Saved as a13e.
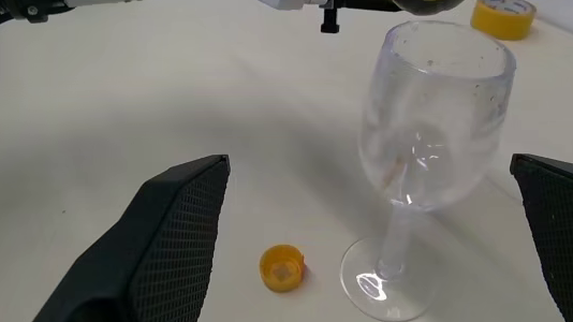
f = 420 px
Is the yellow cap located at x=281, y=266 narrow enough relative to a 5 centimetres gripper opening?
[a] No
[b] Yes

[b] Yes

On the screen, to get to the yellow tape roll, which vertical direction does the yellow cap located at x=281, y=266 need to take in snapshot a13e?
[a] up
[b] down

[a] up

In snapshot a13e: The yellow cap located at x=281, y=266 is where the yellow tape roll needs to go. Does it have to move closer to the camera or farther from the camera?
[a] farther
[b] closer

[b] closer

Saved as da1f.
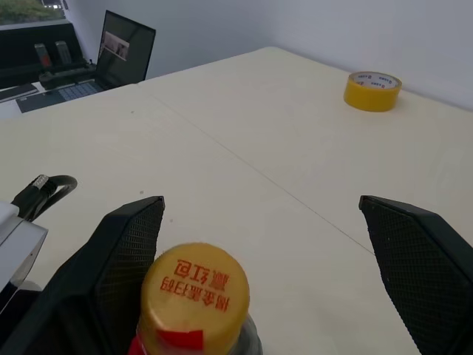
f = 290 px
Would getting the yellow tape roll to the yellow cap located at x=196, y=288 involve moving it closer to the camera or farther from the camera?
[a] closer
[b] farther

[a] closer

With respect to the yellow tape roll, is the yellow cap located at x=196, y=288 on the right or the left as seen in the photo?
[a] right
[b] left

[b] left

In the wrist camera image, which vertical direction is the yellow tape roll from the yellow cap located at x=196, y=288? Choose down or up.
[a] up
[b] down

[a] up

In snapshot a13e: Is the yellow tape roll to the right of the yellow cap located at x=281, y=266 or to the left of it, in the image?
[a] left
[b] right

[b] right

